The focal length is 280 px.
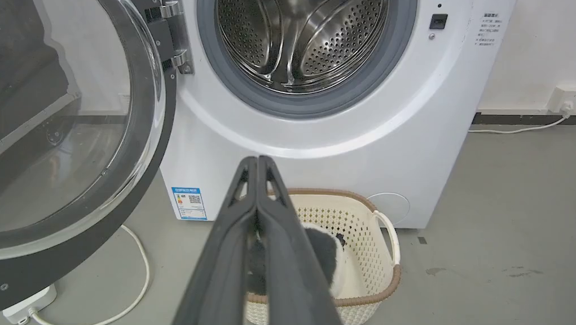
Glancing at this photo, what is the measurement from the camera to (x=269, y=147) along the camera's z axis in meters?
0.56

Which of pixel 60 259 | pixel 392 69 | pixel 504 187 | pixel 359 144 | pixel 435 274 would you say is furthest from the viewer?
pixel 504 187

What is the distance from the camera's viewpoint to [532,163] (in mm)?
914

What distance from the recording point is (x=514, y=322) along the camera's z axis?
541mm

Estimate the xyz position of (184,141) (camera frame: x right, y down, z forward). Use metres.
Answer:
(-0.208, -0.042, 0.538)

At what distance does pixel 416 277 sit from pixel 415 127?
1.074 ft

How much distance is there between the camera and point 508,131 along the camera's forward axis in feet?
3.48

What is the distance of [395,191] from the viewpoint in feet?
1.98

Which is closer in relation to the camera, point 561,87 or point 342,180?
point 342,180

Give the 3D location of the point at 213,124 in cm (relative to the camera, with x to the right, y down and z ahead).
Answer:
(-14.5, -7.4, 52.3)

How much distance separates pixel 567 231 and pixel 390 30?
701mm

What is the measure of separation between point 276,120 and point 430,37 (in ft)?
0.94

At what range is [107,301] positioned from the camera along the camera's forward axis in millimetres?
549

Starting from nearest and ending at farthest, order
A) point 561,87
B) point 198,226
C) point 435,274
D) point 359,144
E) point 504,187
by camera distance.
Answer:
point 359,144, point 435,274, point 198,226, point 504,187, point 561,87

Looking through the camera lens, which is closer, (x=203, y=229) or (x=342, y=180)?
(x=342, y=180)

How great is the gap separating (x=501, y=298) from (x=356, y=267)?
292 millimetres

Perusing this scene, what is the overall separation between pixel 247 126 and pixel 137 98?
8.94 inches

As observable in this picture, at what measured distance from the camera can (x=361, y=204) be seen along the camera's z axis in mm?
582

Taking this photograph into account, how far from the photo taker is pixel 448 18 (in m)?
0.41

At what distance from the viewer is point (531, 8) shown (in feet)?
2.80

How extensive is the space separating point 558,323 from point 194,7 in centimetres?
86.3

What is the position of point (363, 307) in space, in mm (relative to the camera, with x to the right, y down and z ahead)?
(115, 224, 446)
